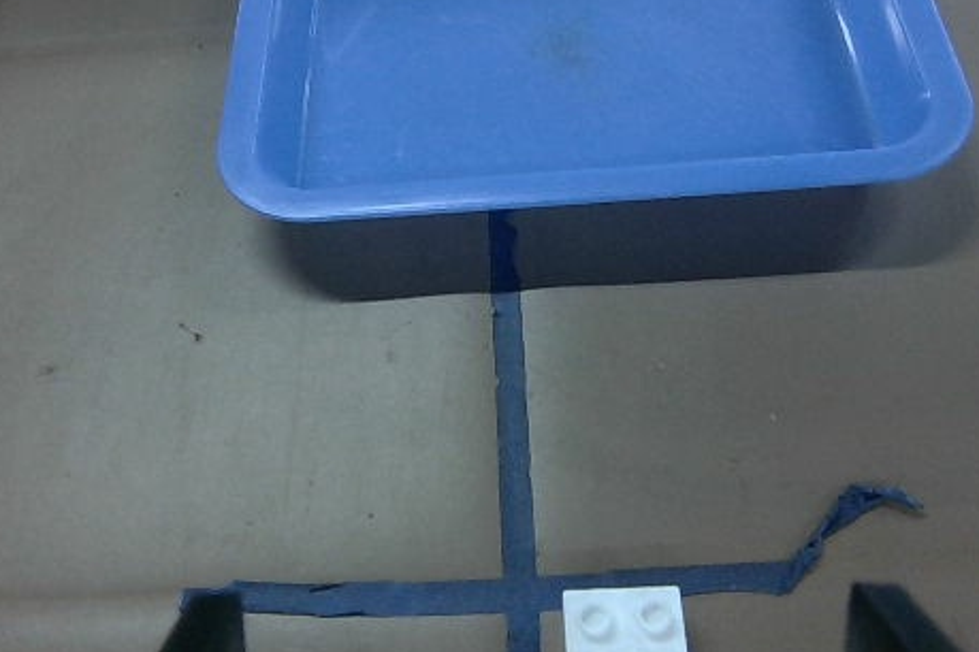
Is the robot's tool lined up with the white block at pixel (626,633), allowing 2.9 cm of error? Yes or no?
No

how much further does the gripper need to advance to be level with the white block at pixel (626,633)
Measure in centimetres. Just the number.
9.9

